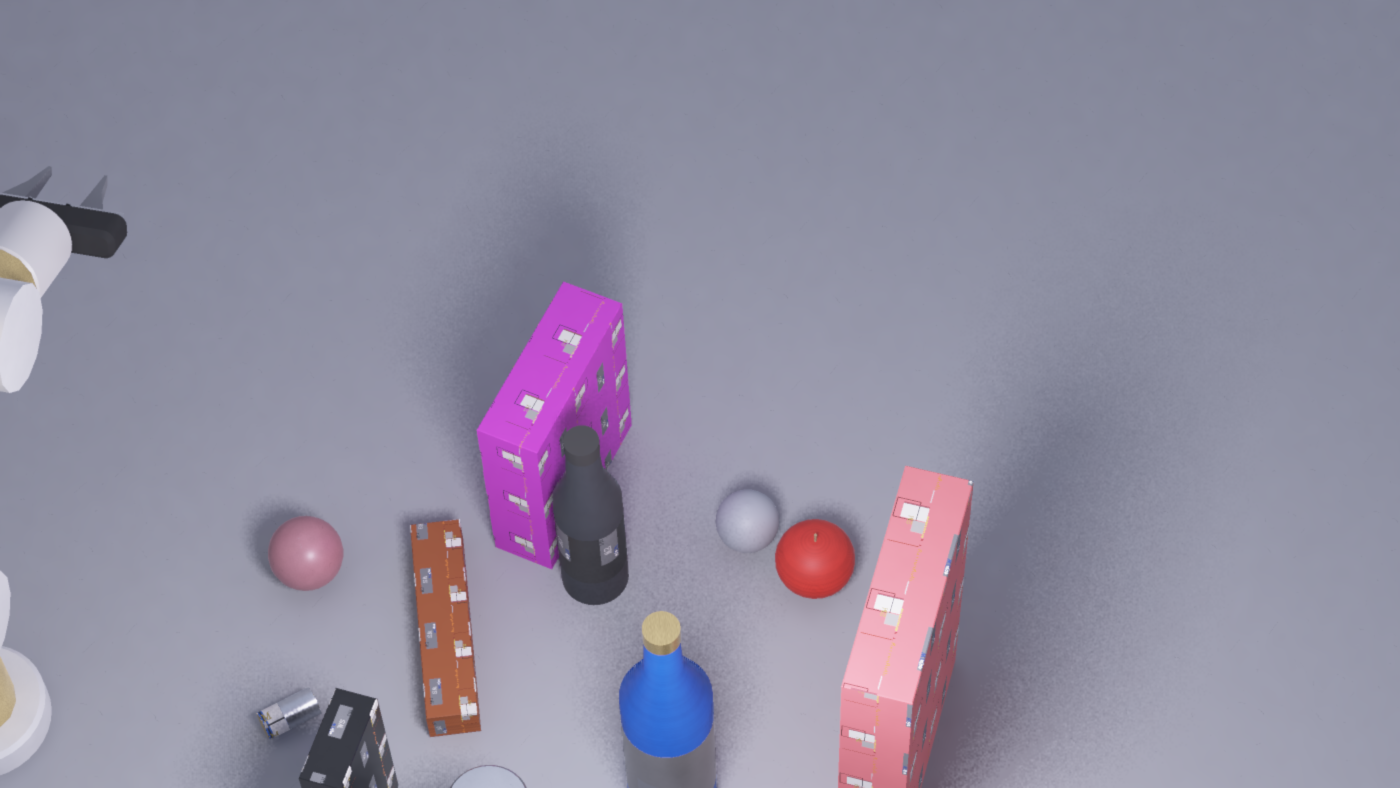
Quick one: depth of the box at (445, 628)?

The depth is 2.69 meters.

Taking the battery at (289, 713) as the closer one, how much farther is the spot at (1301, 31)?

Roughly 0.41 meters.

How far is the ball at (305, 553) from where the picture was taken?

I'd estimate 2.70 meters.

